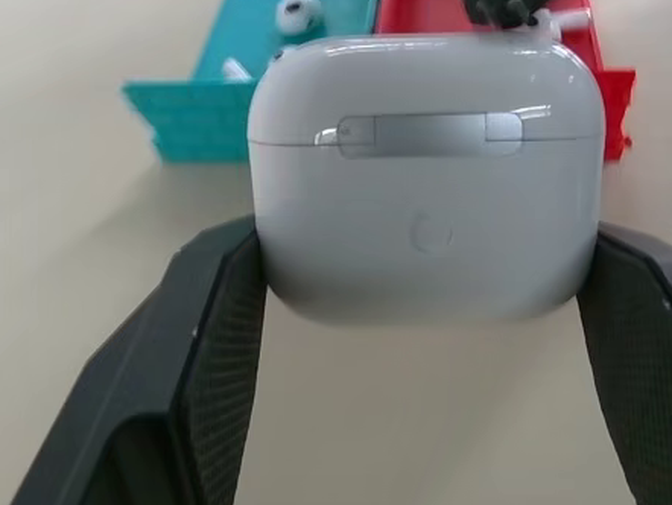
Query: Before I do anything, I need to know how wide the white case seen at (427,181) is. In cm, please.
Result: roughly 5.1 cm
